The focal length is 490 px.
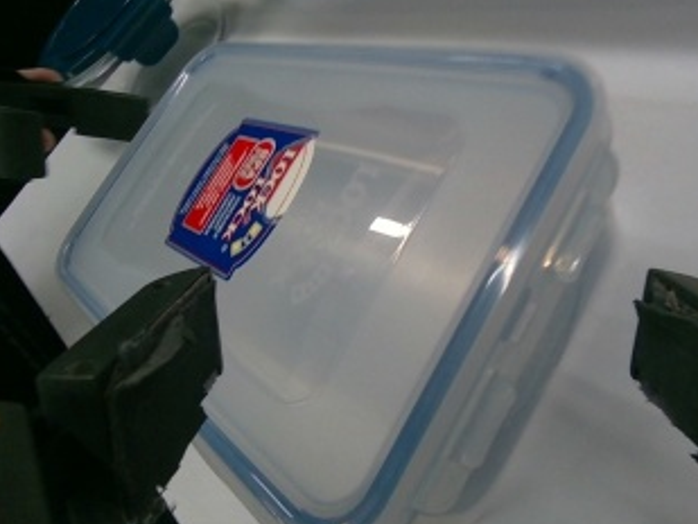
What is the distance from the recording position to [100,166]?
1.337ft

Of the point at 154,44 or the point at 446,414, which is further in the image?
the point at 154,44

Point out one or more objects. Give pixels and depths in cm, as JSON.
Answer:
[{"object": "box", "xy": [358, 274], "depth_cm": 11.5}]

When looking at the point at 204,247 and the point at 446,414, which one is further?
the point at 204,247

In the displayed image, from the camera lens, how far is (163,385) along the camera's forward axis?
0.233 ft

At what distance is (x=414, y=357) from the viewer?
3.90 inches

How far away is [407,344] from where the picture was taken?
0.332ft

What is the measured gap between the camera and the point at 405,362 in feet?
0.33

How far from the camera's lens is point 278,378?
0.12 metres

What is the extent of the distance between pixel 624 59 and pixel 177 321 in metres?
0.19

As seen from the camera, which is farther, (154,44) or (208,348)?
(154,44)

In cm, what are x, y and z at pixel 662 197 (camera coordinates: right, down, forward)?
(10.1, -2.1, 15.1)

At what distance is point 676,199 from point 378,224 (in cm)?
10.2

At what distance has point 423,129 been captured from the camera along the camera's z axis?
122 mm

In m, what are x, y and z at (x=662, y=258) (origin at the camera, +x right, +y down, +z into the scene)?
(0.096, -0.001, 0.144)

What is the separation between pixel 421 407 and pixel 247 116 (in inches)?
4.86

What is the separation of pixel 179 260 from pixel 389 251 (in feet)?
0.26

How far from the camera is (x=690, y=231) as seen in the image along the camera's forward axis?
142 millimetres
